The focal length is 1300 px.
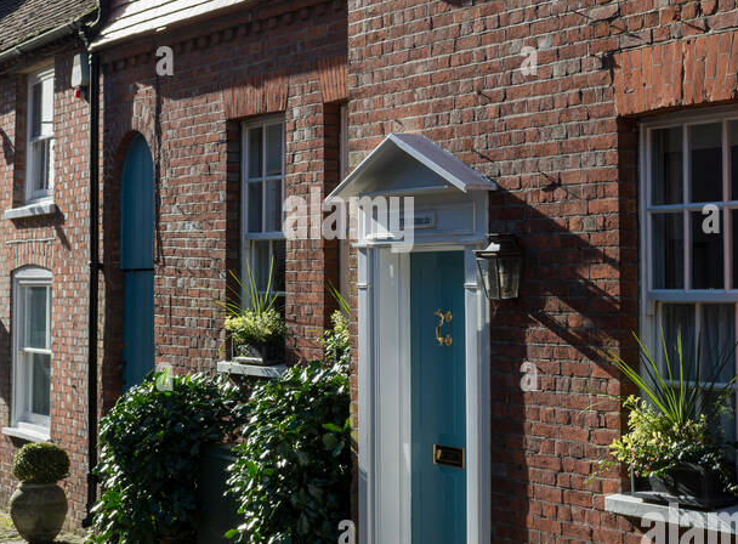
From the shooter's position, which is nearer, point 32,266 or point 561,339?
point 561,339

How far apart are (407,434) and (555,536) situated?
5.35ft

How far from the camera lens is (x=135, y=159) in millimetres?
13522

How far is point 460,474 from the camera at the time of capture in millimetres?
8522

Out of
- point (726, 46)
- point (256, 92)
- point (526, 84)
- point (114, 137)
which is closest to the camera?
point (726, 46)

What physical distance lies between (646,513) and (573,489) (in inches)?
26.2

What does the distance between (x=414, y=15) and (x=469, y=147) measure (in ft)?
3.63

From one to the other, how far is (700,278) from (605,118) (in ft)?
3.42

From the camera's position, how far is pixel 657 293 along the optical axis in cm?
713

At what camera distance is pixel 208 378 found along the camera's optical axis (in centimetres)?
1148

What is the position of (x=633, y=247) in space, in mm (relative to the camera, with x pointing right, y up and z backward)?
(1461, 138, -7216)

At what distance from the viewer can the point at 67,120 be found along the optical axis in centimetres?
1477

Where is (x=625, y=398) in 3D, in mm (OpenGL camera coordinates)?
(1404, -694, -7126)

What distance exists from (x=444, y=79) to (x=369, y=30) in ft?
3.09

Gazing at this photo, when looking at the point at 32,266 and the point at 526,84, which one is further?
the point at 32,266

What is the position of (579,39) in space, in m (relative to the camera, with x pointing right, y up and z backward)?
(1.21, 1.33, -7.47)

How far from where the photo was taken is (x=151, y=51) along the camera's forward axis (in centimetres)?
1301

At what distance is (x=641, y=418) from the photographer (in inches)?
272

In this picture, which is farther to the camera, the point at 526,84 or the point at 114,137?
the point at 114,137

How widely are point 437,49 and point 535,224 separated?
1517mm

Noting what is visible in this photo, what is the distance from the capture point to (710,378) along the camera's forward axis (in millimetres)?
6907

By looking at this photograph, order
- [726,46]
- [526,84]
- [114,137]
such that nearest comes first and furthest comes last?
[726,46]
[526,84]
[114,137]

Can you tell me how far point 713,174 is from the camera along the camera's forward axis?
6.98 m
